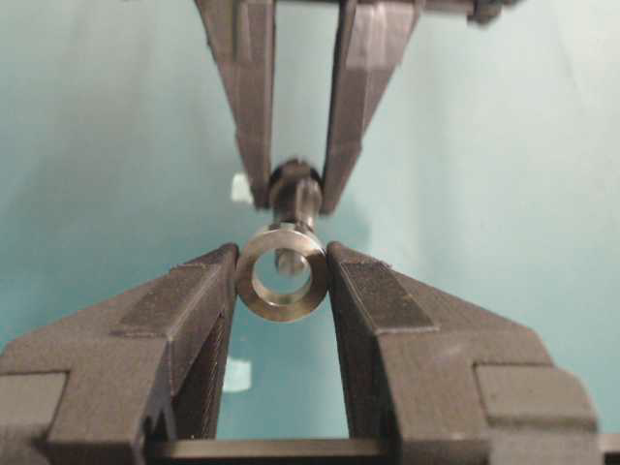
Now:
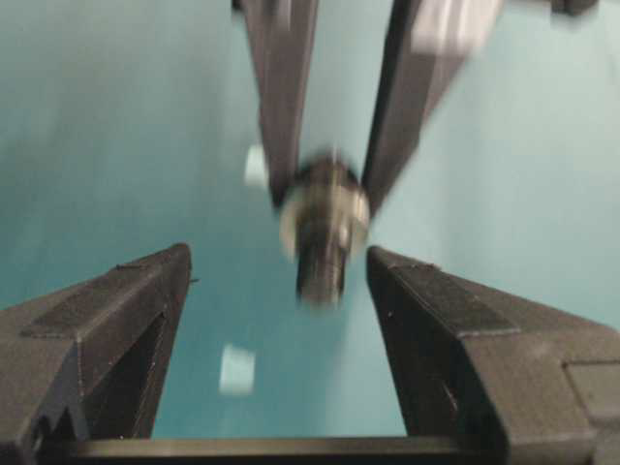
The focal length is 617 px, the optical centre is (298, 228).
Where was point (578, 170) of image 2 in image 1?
[531, 169]
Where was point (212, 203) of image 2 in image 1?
[206, 224]
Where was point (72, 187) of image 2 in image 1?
[84, 219]
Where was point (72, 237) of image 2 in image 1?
[87, 262]
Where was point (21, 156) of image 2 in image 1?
[40, 197]
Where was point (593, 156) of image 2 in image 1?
[544, 156]
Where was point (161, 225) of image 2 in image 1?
[163, 245]
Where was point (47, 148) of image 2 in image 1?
[62, 189]
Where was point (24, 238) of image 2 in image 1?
[47, 265]
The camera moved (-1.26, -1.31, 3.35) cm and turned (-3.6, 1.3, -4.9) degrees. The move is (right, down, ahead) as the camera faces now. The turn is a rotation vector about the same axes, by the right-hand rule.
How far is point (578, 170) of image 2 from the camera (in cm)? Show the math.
Same point in image 1: (531, 169)
Lens distortion: small
Corrected for the turn = (531, 169) rotated by (3.6, -1.3, 4.9) degrees = (523, 150)
Shift in x = 523 - 578 = -55 px
Pixels from centre = 523 - 298 = 225 px
Depth = (focal length * move right - pixels from centre * move ahead) / shift = (617 * (-1.26) - 225 * 3.35) / (-55) = (-777.42 - 753.75) / (-55) = -1531.17 / (-55) = 27.8 cm
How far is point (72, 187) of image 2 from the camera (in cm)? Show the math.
Same point in image 1: (84, 219)
Lens distortion: small
Corrected for the turn = (84, 219) rotated by (3.6, -1.3, 4.9) degrees = (71, 161)
Shift in y = 161 - 187 = -26 px
Pixels from centre = 161 - 228 = -67 px
Depth = (focal length * move down - pixels from centre * move ahead) / shift = (617 * (-1.31) - (-67) * 3.35) / (-26) = (-808.27 - (-224.45)) / (-26) = -583.82 / (-26) = 22.5 cm
